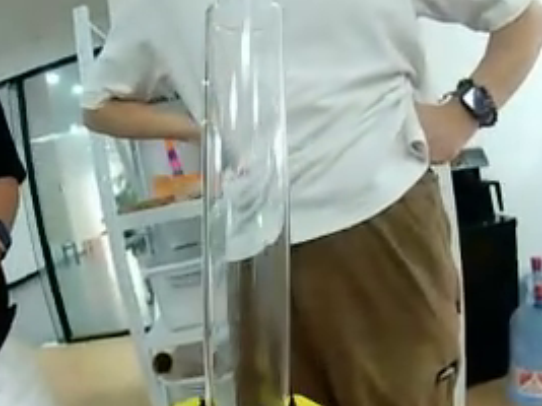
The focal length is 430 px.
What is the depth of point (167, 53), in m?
0.610
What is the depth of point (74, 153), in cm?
303.0
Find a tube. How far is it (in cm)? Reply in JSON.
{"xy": [242, 169], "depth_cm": 9.4}
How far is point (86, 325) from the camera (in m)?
3.330
